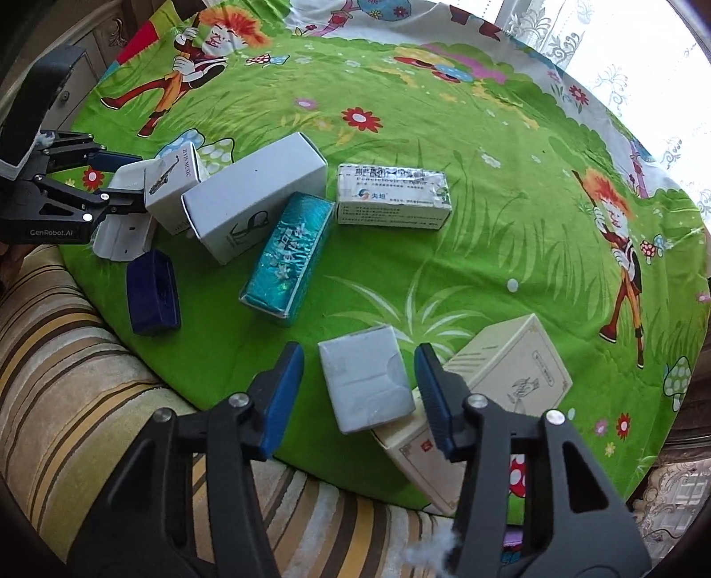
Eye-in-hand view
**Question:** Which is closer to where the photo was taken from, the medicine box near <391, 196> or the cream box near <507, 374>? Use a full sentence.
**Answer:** The nearer to the camera, of the medicine box near <391, 196> and the cream box near <507, 374>, is the cream box.

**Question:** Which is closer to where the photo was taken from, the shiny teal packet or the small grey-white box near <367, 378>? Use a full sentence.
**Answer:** The nearer to the camera, of the shiny teal packet and the small grey-white box near <367, 378>, is the small grey-white box.

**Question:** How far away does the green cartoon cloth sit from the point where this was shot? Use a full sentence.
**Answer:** In camera coordinates, the green cartoon cloth has a depth of 242 millimetres.

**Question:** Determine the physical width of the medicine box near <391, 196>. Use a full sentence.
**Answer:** A gripper closing on the medicine box near <391, 196> needs an opening of about 41 millimetres.

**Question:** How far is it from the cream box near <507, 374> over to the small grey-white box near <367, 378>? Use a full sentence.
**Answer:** Measured point to point, the cream box near <507, 374> and the small grey-white box near <367, 378> are 64 millimetres apart.

